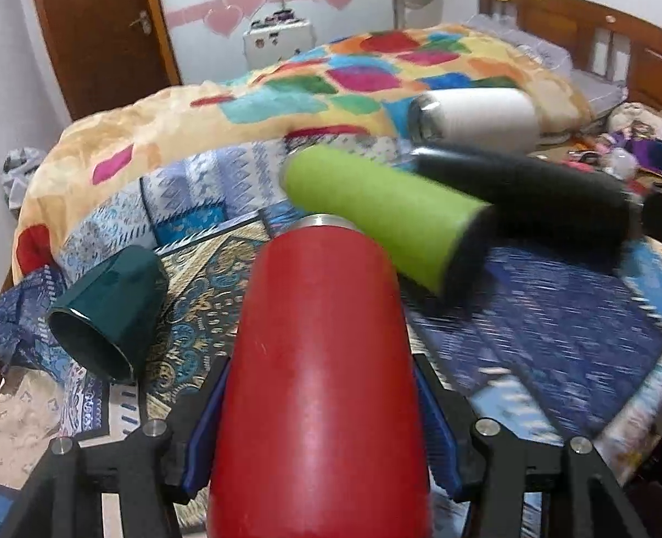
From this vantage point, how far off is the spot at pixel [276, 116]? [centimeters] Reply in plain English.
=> The camera is 49.9 cm from the spot at pixel [276, 116].
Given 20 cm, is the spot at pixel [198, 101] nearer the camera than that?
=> no
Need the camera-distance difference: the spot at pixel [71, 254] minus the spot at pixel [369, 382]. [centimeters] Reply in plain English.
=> The spot at pixel [71, 254] is 34.8 cm farther back.
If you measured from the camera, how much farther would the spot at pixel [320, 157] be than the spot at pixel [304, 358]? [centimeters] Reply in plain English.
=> That's about 16.7 cm.
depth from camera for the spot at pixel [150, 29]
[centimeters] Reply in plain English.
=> Around 169.1 cm.
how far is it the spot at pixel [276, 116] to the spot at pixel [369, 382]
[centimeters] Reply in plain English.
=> Straight line: 50.7 cm.
